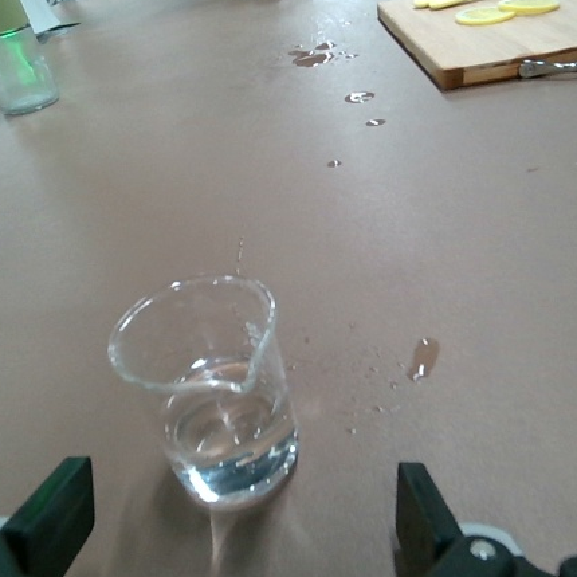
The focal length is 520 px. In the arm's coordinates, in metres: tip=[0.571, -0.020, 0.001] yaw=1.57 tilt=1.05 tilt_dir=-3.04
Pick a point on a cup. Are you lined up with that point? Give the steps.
Cup: at (195, 341)
Spot straight below the gripper: (249, 471)
Offset right in the picture ≈ -0.030 m
Offset up in the picture ≈ 0.074 m
Picture right, in the arm's axes = (cos(yaw), sin(yaw)) = (cos(1.57), sin(1.57)) = (0.001, 1.000)
Picture up, in the arm's axes = (-sin(yaw), cos(yaw)) = (-1.000, 0.001)
Move = offset right × picture right + offset up × picture up = -0.030 × (0.001, 1.000) + 0.074 × (-1.000, 0.001) = (-0.074, -0.030) m
Goal = tip + move = (0.571, -0.020) + (-0.074, -0.030) = (0.497, -0.050) m
Length of the move = √((-0.074)² + (-0.030)²) = 0.080 m
Lined up (within 0.02 m)? 0.080 ≥ 0.02, so no
